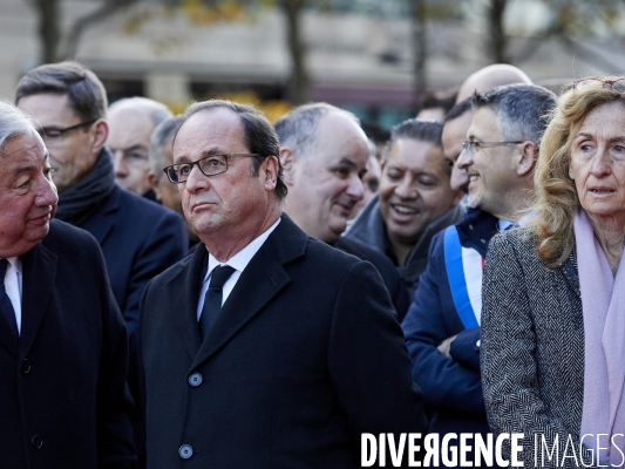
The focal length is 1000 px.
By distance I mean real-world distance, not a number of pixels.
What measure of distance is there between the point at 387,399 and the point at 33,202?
1554mm

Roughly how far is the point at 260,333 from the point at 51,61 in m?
15.1

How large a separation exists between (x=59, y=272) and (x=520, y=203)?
2080mm

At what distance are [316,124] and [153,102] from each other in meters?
2.35

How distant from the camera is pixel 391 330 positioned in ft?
11.7

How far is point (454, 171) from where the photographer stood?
526 cm

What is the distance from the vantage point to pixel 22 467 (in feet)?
12.0

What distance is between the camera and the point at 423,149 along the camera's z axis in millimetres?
5819

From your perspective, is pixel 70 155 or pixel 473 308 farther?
pixel 70 155

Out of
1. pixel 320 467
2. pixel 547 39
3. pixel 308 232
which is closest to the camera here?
pixel 320 467

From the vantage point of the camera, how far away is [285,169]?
5360 mm

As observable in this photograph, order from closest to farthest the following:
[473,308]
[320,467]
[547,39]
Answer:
[320,467] → [473,308] → [547,39]

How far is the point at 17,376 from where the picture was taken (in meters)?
3.70

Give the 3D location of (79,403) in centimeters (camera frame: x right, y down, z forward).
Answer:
(-91, 66, 389)

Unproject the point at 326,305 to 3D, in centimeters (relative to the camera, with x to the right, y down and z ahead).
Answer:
(5, 25, 349)

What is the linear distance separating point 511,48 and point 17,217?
28.9 metres

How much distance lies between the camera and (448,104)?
7502 millimetres

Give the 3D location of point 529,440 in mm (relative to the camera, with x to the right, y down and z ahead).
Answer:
(760, 721, 3489)

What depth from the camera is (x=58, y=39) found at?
59.3ft

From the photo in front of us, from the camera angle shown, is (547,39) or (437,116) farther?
(547,39)

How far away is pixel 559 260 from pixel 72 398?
1.93 metres

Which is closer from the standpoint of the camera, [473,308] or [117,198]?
[473,308]

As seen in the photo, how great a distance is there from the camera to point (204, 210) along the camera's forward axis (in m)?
3.64
